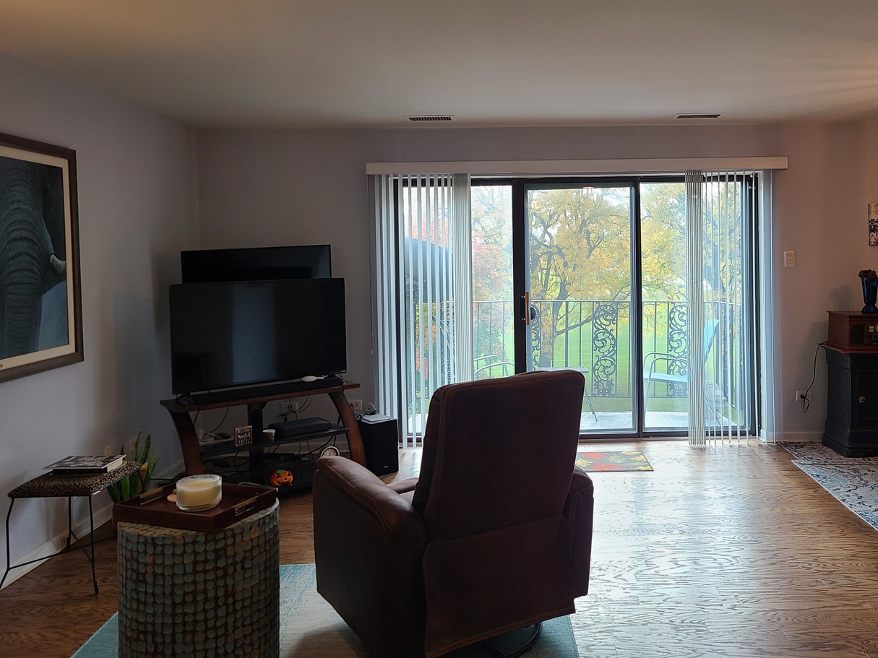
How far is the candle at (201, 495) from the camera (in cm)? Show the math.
Edge pixels: (174, 492), (222, 492)
Real size ≈ 16.0 cm
Size in pixels = 222 − 174 = 48 px
Focal length ≈ 780 px
Distance = focal length × real size ÷ size in pixels = 780 × 16.0 ÷ 48 = 260.0 cm
